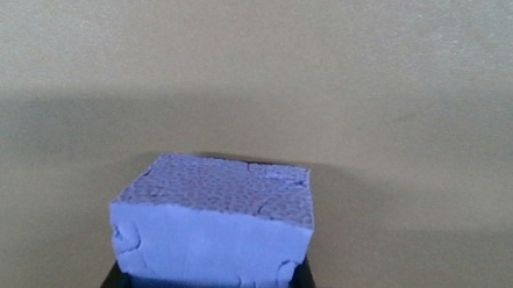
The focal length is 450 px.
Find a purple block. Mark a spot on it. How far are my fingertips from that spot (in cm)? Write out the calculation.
Where the fingertips would meet: pixel (213, 262), depth ≈ 16.4 cm
Purple block: pixel (213, 234), depth ≈ 13.0 cm
Ahead = object depth - fingertip depth = 13.0 - 16.4 = -3.4 cm
Right of the fingertips ≈ 0.2 cm
Down from the fingertips ≈ -2.1 cm
Distance = √(ahead² + right² + down²) = √((-3.4)² + 0.2² + (-2.1)²) = 4.0 cm
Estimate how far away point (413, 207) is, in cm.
19.6
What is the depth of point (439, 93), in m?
0.191
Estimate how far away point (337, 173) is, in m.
0.199
